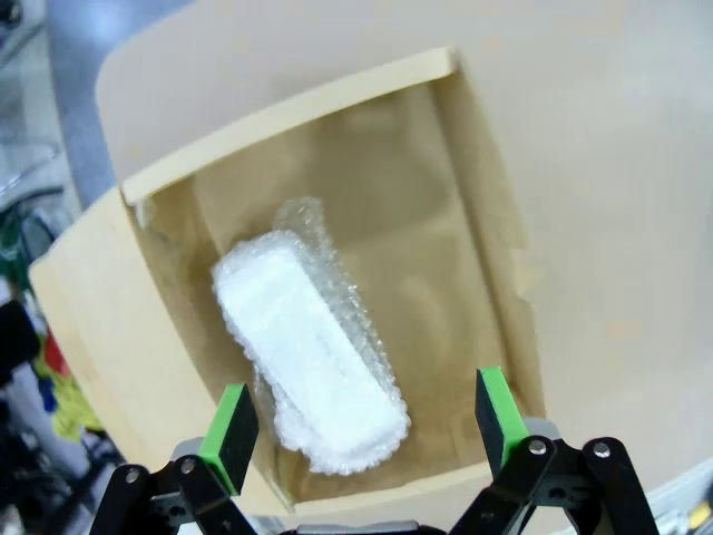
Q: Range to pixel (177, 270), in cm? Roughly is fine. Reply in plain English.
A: Pixel (177, 270) appears at a camera distance of 23 cm.
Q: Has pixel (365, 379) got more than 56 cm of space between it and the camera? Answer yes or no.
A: no
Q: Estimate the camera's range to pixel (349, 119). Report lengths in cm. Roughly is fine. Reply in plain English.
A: The depth at pixel (349, 119) is 25 cm.
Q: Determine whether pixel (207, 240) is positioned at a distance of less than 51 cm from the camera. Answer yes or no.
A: yes
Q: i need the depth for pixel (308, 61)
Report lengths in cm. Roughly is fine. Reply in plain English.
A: The distance from the camera to pixel (308, 61) comes out to 25 cm.
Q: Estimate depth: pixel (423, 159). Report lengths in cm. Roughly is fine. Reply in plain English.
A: Looking through the camera, pixel (423, 159) is about 26 cm away.
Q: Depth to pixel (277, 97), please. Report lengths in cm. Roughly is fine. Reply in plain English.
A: Pixel (277, 97) lies at roughly 26 cm from the camera.
